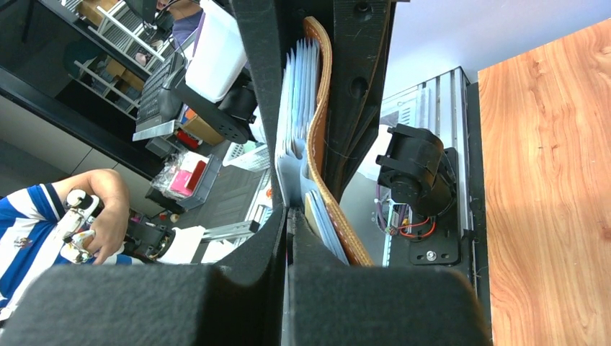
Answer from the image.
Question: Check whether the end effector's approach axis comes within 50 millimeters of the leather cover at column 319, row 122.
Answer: yep

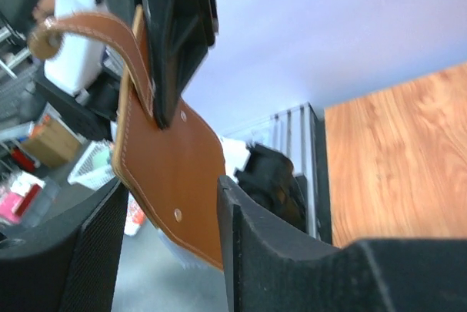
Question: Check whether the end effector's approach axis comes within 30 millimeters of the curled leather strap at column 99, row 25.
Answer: nope

